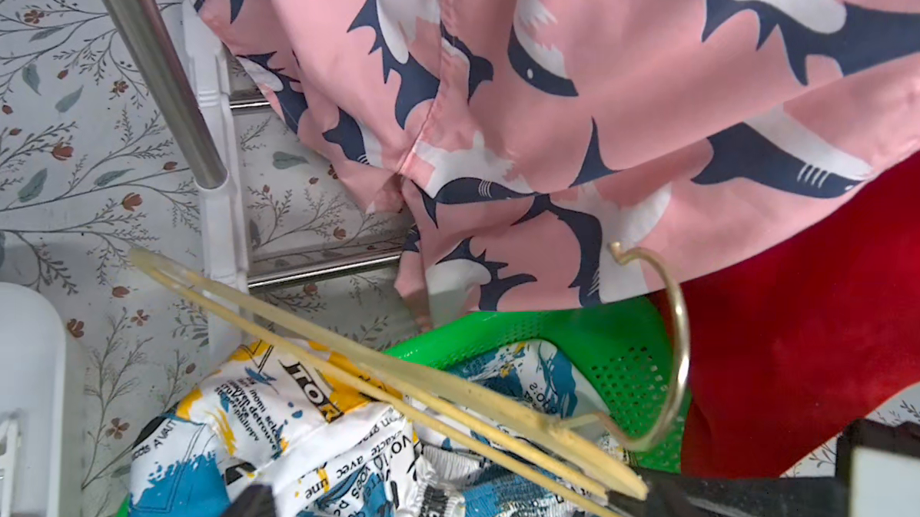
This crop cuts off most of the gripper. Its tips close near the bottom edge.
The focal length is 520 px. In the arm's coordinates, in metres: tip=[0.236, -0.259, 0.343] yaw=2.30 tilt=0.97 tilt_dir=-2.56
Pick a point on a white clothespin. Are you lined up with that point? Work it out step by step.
White clothespin: at (7, 472)
Going straight down, the gripper lands at: (372, 506)
Offset right in the image ≈ -0.229 m
Offset up in the image ≈ 0.018 m
Image right, in the arm's axes = (cos(yaw), sin(yaw)) = (cos(2.30), sin(2.30)) = (-0.666, 0.746)
Image up, in the arm's axes = (-sin(yaw), cos(yaw)) = (-0.746, -0.666)
Move = offset right × image right + offset up × image up = -0.229 × (-0.666, 0.746) + 0.018 × (-0.746, -0.666) = (0.139, -0.183) m
Goal = tip + move = (0.236, -0.259) + (0.139, -0.183) = (0.375, -0.442) m
Length of the move = √(0.139² + (-0.183)²) = 0.230 m
Lined up (within 0.02 m)? 0.230 ≥ 0.02, so no
